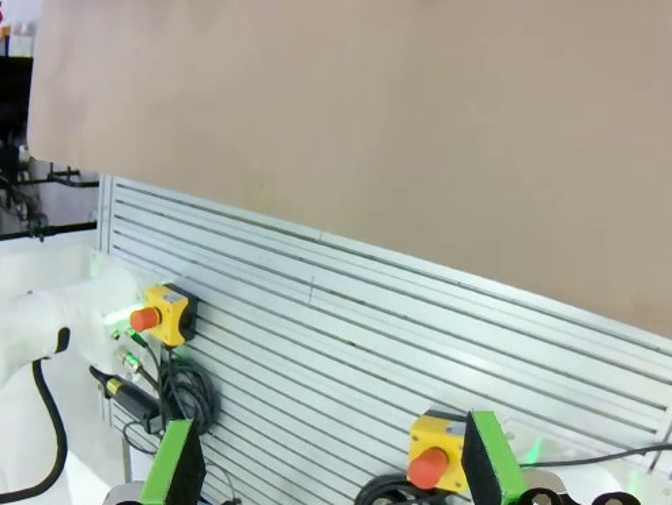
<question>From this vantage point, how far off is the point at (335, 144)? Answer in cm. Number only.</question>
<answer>46.0</answer>
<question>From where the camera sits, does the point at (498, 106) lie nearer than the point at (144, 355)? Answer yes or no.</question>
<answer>yes</answer>
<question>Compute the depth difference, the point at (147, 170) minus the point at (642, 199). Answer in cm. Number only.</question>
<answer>28.1</answer>
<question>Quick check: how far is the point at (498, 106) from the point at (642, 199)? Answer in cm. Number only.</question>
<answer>13.6</answer>
